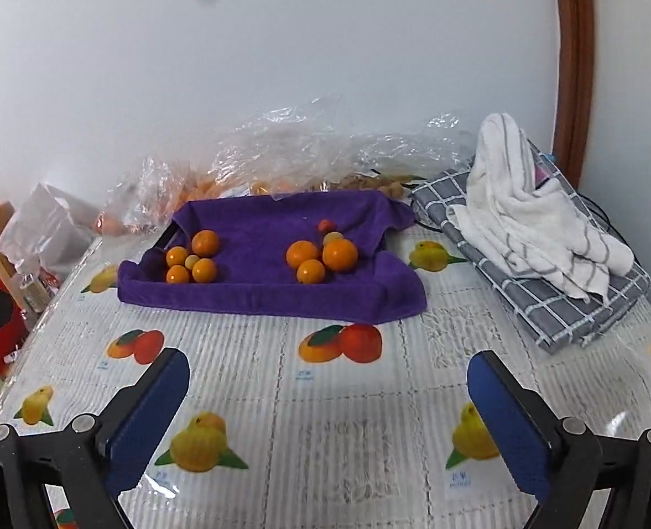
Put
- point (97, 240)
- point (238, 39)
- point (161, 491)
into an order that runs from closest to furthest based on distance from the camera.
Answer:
point (161, 491) → point (238, 39) → point (97, 240)

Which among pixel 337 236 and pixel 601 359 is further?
pixel 337 236

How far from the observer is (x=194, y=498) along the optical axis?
0.217 meters

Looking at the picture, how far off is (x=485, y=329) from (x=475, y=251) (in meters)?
0.101

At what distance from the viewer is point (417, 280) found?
1.180 ft

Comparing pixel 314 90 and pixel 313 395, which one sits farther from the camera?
pixel 314 90

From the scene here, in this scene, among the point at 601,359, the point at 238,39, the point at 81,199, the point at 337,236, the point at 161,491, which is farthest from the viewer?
the point at 81,199

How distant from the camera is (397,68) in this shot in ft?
1.644

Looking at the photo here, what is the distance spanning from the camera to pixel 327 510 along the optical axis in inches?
8.16

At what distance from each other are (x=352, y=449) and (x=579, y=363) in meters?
0.238

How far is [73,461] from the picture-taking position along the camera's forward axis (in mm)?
50

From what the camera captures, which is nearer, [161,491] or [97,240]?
[161,491]

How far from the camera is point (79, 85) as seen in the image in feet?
1.636

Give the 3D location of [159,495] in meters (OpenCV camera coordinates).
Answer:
(-0.143, 0.198, 0.217)

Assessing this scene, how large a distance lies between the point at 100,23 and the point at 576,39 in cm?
89.4

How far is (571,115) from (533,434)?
676 mm

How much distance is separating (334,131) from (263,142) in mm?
125

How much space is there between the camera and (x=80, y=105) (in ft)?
1.722

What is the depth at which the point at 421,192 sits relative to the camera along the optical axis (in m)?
0.476

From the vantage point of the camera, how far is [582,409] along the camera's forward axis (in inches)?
8.87

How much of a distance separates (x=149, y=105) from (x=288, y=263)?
1.446 feet

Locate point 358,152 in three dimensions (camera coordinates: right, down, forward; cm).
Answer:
(4.9, -16.4, 48.1)

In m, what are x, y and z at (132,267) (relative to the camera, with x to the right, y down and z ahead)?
(-0.259, 0.006, 0.407)
